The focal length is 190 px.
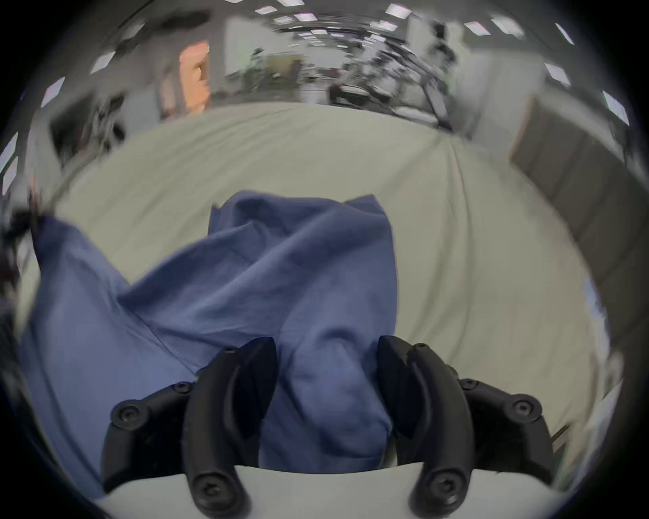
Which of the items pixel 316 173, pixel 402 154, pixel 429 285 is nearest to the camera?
pixel 429 285

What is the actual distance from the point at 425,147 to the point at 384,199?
24.2 cm

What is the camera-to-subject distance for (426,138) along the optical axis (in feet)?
1.140

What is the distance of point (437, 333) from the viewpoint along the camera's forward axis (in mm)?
105

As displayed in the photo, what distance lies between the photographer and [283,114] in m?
0.378

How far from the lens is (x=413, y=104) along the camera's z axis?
1.536m

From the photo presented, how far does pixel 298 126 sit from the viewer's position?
30.9 centimetres

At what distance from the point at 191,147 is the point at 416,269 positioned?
416mm

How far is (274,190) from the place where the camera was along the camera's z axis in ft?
0.592

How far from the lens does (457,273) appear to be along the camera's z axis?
0.132 metres

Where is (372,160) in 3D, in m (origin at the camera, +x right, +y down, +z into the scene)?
(0.064, -0.134, 0.232)

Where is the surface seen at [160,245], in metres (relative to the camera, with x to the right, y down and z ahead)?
(-0.154, -0.013, 0.137)

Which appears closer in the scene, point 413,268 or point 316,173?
point 413,268

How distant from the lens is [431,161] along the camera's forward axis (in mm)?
259

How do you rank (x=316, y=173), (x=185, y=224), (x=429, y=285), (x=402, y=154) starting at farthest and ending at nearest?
1. (x=402, y=154)
2. (x=316, y=173)
3. (x=185, y=224)
4. (x=429, y=285)

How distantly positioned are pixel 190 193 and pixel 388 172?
0.241 m

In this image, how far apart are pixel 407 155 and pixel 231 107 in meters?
0.626

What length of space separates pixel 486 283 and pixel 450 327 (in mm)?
64

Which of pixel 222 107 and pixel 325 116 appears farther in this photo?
pixel 222 107

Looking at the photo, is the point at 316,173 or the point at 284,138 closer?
the point at 316,173

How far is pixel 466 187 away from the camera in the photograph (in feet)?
0.721

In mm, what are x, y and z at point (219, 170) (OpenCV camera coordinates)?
(-135, -115, 207)

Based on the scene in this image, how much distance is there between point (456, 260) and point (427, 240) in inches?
1.23
